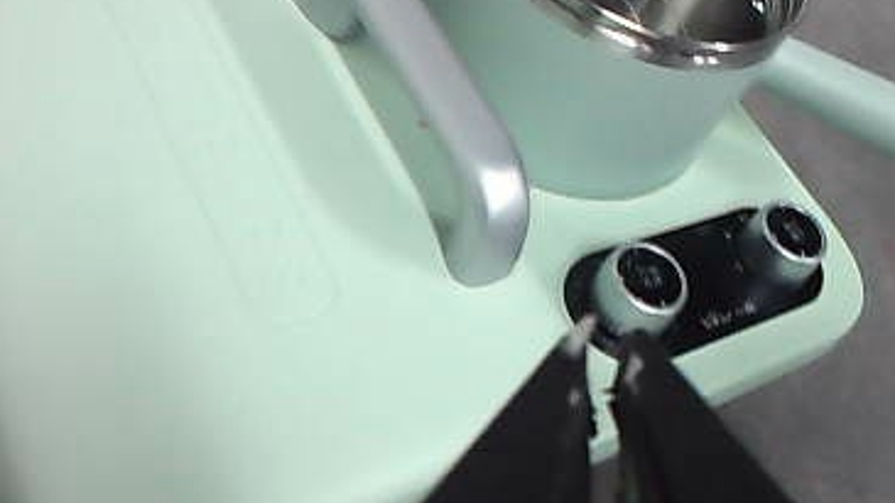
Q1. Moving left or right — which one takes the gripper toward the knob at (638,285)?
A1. Right

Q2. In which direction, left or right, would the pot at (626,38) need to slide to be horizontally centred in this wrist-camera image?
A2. Left

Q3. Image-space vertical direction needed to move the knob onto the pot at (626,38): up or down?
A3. Up

